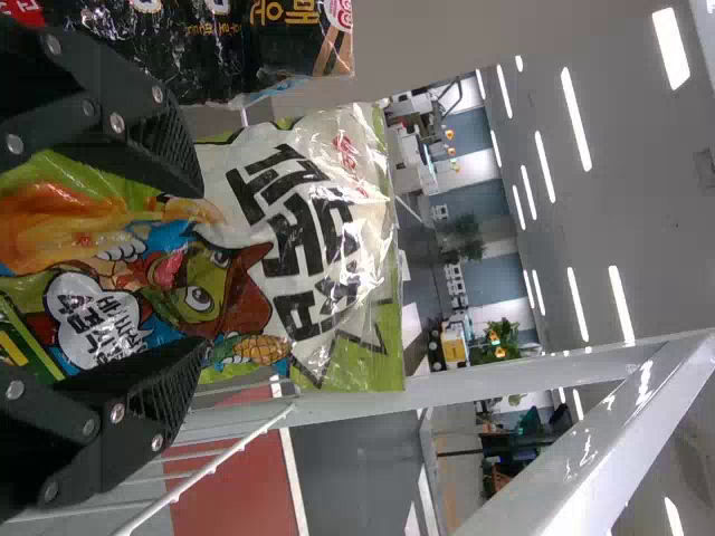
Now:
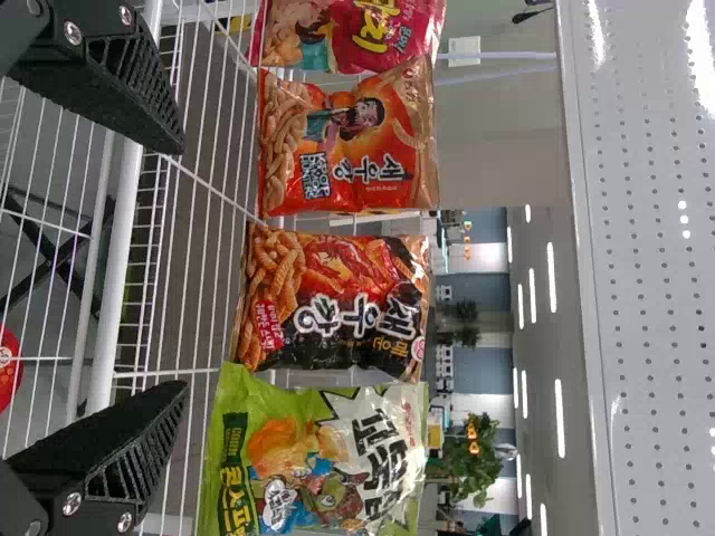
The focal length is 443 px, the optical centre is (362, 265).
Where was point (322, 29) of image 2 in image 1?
out of view
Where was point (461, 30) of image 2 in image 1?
out of view
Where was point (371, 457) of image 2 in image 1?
[275, 221]
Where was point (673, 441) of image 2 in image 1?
out of view
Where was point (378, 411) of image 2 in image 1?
[280, 148]
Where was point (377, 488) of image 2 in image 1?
[296, 274]
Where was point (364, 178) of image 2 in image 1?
out of view
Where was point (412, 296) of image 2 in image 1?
out of view
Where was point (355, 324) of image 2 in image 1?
out of view
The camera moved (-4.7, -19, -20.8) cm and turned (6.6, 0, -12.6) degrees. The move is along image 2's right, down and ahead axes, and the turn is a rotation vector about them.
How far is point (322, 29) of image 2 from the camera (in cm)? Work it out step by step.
Match in image 1: out of view, so can't triangulate
Depth by eye: about 50.5 cm
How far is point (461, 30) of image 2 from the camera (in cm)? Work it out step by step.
Match in image 1: out of view, so can't triangulate
Depth by eye: about 167.0 cm
